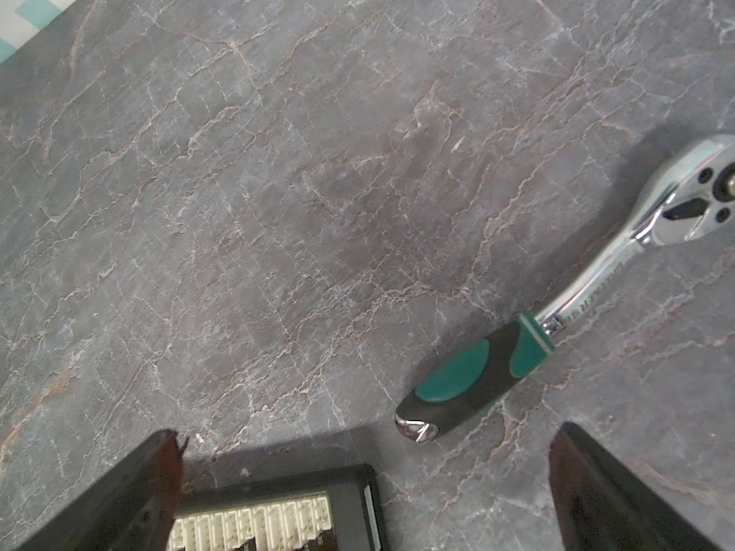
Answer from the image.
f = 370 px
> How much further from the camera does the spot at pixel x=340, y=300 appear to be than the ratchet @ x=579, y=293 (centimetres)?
5 cm farther.
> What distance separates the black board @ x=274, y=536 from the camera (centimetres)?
15 cm from the camera.
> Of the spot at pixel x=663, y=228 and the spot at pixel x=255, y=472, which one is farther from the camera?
I think the spot at pixel x=255, y=472.
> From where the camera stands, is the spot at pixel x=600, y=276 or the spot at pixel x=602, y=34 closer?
The nearer one is the spot at pixel x=600, y=276.
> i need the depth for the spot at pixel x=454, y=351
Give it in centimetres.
The depth is 16 cm.
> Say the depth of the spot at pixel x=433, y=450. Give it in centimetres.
Its depth is about 16 cm.
